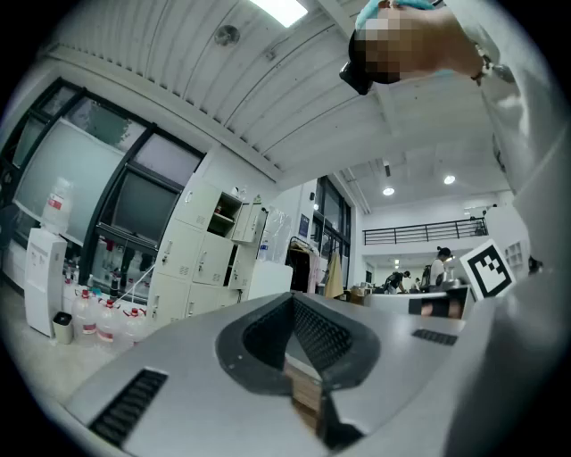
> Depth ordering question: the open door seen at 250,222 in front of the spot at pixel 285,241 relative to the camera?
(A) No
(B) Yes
B
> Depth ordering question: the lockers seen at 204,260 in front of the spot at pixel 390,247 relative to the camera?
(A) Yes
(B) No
A
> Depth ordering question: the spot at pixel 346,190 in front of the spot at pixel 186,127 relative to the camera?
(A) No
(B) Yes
A
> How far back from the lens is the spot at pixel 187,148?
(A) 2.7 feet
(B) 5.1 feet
B
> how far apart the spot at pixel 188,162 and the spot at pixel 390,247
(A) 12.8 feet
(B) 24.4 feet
B
